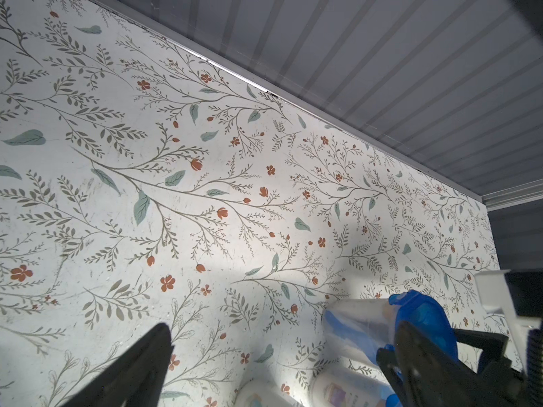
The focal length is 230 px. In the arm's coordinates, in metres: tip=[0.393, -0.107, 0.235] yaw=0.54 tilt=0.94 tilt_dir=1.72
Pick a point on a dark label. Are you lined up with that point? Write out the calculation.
Dark label: pixel (338, 389)
Going straight down, the gripper lands at: (196, 311)
Error right in the image ~ 0.166 m
Error up in the image ~ -0.082 m
Image right, in the arm's axes = (cos(yaw), sin(yaw)) = (cos(0.54), sin(0.54)) = (0.858, 0.514)
Image up, in the arm's axes = (-sin(yaw), cos(yaw)) = (-0.514, 0.858)
Move = error right * image right + error up * image up = 0.166 * (0.858, 0.514) + (-0.082) * (-0.514, 0.858) = (0.185, 0.015) m
New position = tip + move = (0.393, -0.107) + (0.185, 0.015) = (0.578, -0.092) m
Distance to move = sqrt(0.185**2 + 0.015**2) = 0.186 m
Lined up (within 0.02 m)? 0.186 >= 0.02, so no
